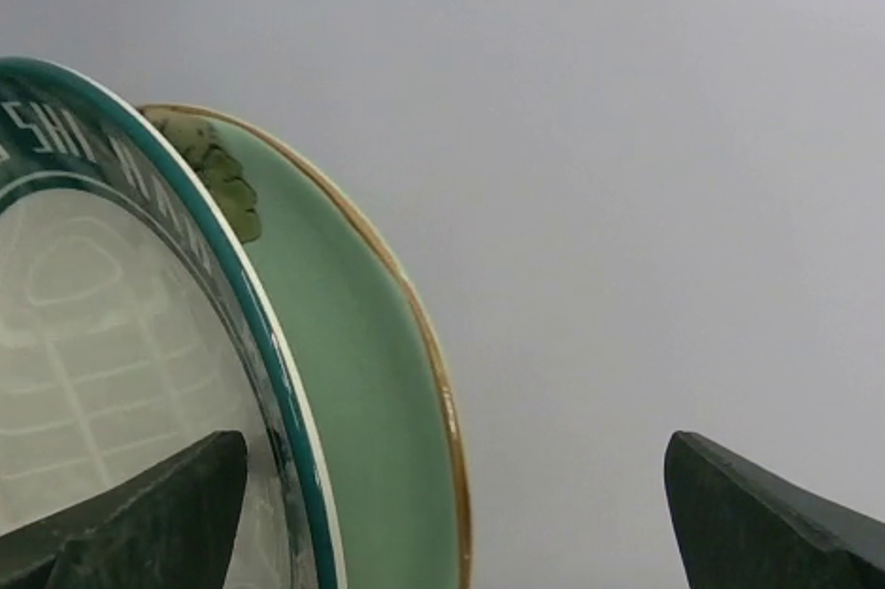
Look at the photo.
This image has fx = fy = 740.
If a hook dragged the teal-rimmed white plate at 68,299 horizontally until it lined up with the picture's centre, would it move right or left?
Right
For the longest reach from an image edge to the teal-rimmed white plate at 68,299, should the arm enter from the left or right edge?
Right
